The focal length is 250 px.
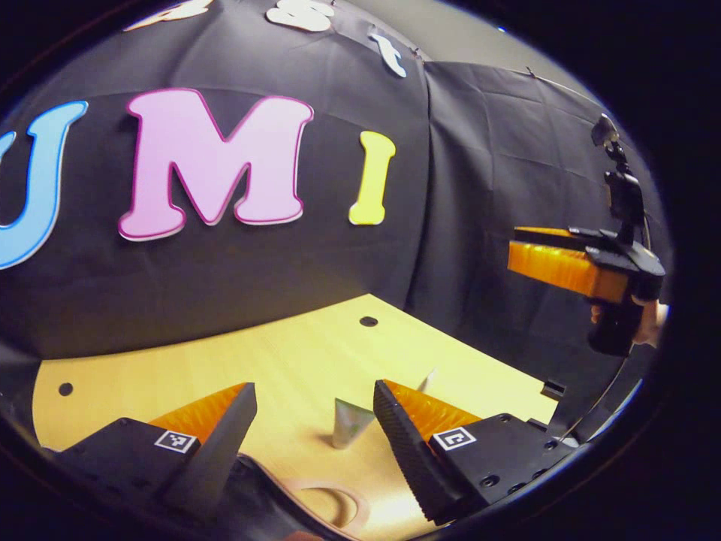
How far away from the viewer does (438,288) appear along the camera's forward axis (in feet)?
3.036

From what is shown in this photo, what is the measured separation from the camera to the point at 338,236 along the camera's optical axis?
584 mm

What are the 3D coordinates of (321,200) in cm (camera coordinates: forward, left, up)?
(50.7, 8.1, 17.7)

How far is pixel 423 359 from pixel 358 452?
0.969ft

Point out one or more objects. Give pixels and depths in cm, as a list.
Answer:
- small squeeze tube (351, 421): 23.6 cm
- wooden table (283, 352): 48.1 cm

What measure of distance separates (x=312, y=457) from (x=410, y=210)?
0.779 m

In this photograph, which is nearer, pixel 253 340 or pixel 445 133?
pixel 253 340

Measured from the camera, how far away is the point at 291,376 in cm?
41.8

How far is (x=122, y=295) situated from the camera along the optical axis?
0.282 m

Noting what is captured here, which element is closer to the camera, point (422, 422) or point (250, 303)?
point (422, 422)

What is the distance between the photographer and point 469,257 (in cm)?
85.3

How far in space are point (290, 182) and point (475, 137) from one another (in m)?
0.789

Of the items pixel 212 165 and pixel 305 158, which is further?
pixel 305 158

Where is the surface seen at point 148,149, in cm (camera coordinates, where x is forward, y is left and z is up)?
(22.1, 32.2, 23.1)

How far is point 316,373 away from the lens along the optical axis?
0.436 meters

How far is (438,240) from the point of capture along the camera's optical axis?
0.880 m

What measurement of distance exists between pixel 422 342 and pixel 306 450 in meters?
0.408

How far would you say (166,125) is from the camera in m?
0.223
